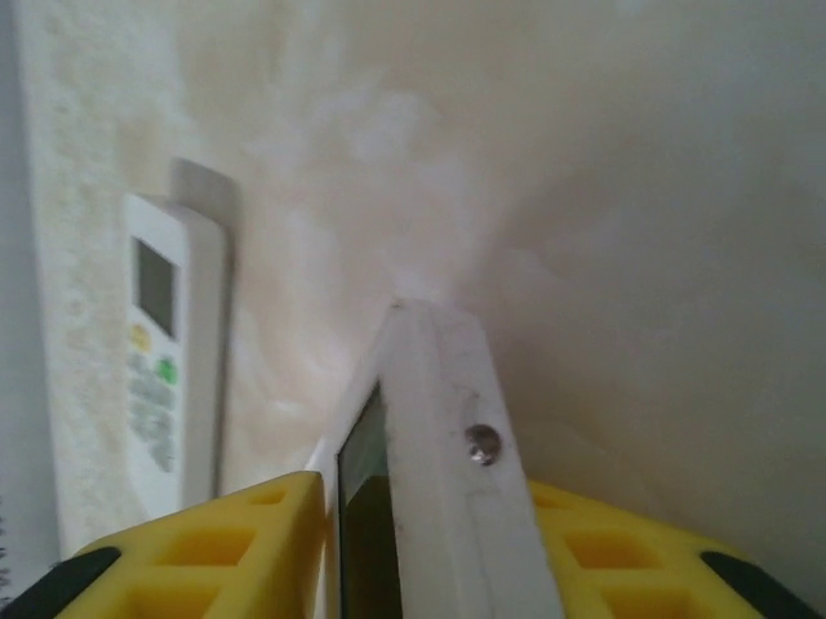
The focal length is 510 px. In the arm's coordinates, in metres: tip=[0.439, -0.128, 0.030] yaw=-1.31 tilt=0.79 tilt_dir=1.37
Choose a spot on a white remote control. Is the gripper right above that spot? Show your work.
White remote control: at (176, 248)
Spot straight below the gripper: (408, 498)
Error right in the image ≈ -0.100 m
Error up in the image ≈ 0.045 m
Image right, in the arm's axes = (cos(yaw), sin(yaw)) = (cos(-1.31), sin(-1.31)) = (0.258, -0.966)
Image up, in the arm's axes = (-sin(yaw), cos(yaw)) = (0.966, 0.258)
Move = error right × image right + error up × image up = -0.100 × (0.258, -0.966) + 0.045 × (0.966, 0.258) = (0.018, 0.108) m
Target = tip + move = (0.439, -0.128) + (0.018, 0.108) = (0.457, -0.020) m
Distance to move = √(0.018² + 0.108²) = 0.109 m
Lined up (within 0.02 m)? 0.109 ≥ 0.02, so no
